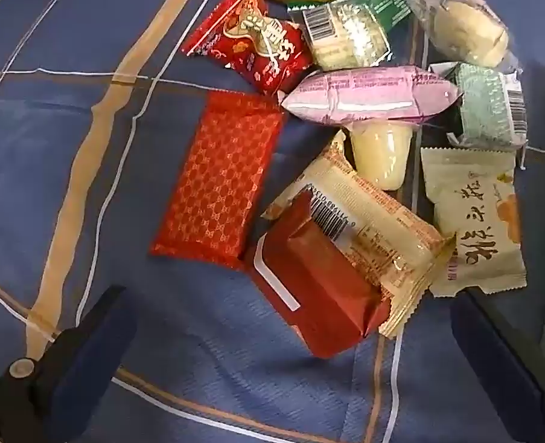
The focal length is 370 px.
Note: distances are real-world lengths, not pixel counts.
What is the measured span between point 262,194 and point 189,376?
0.117 m

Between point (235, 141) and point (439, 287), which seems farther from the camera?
point (235, 141)

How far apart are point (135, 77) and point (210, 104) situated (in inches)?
3.25

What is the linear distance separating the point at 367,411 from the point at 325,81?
0.587 ft

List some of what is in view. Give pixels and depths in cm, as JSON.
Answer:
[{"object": "beige pack", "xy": [372, 232], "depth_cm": 17.1}, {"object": "cloth", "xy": [233, 402], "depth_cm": 18.8}]

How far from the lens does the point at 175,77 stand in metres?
0.266

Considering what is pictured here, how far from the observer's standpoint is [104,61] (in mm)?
286

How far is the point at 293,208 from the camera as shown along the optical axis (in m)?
0.184

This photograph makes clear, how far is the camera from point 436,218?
0.629 ft

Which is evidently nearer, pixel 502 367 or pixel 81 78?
pixel 502 367

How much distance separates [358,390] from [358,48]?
205mm

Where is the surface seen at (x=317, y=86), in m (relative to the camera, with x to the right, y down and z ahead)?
(0.023, -0.071, 0.186)

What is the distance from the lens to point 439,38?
0.204 m

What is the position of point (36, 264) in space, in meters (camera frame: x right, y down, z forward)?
(-0.175, 0.036, 0.234)

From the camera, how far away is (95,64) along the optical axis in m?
0.288

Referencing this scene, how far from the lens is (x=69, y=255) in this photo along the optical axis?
0.762 ft

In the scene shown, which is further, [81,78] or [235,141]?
[81,78]

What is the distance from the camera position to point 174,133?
0.816 feet
